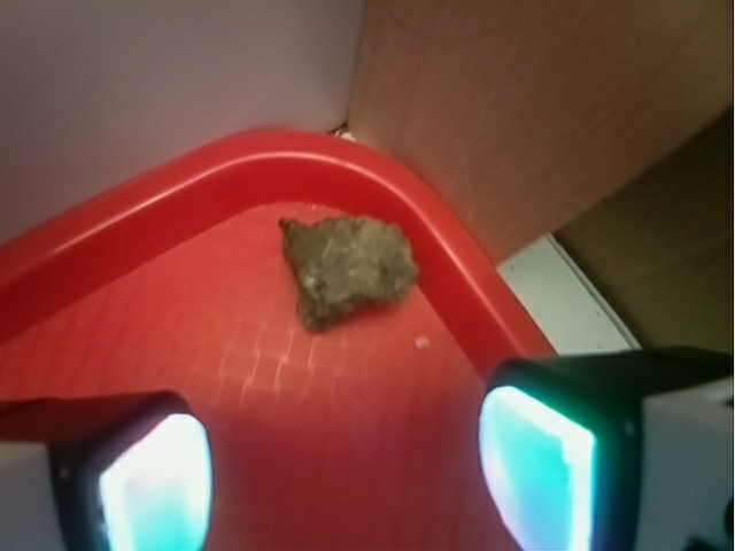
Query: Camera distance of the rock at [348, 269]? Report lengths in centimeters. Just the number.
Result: 9.7
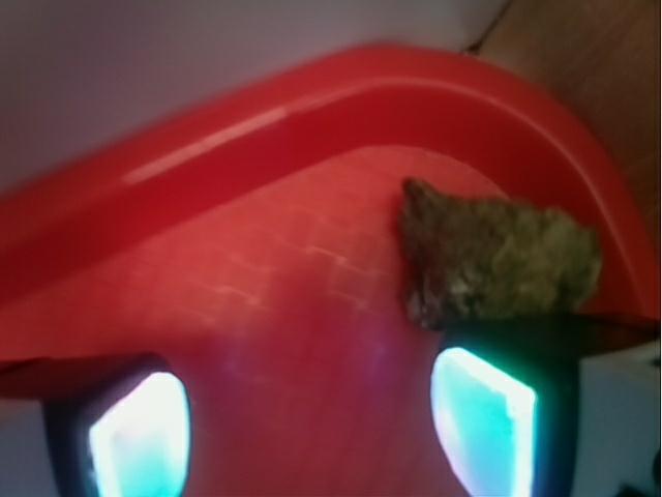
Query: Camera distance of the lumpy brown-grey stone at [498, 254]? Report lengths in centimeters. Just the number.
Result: 5.9
